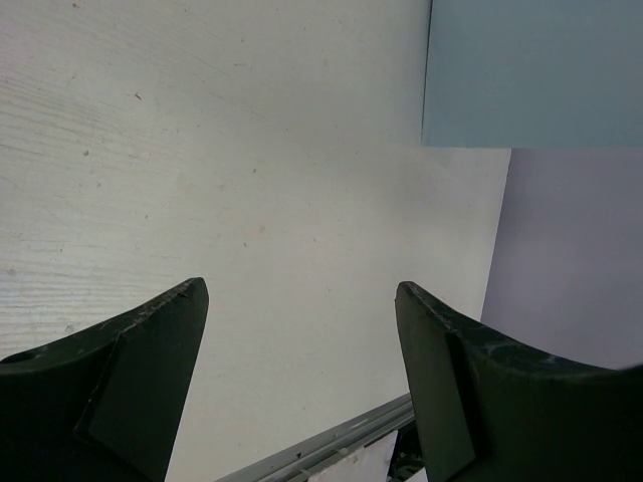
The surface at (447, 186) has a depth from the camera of 56.9 centimeters.
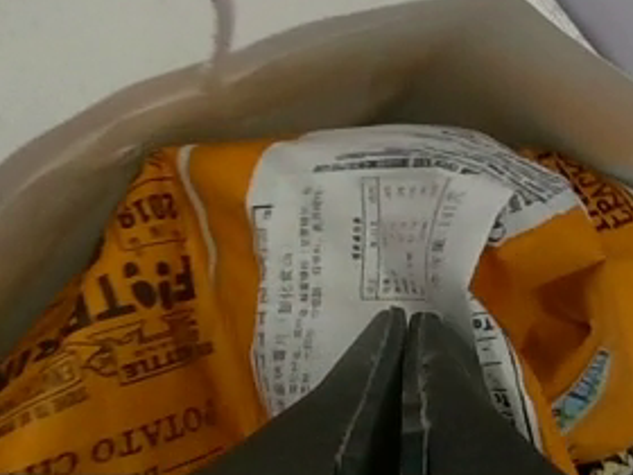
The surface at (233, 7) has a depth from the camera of 46.9 centimeters.
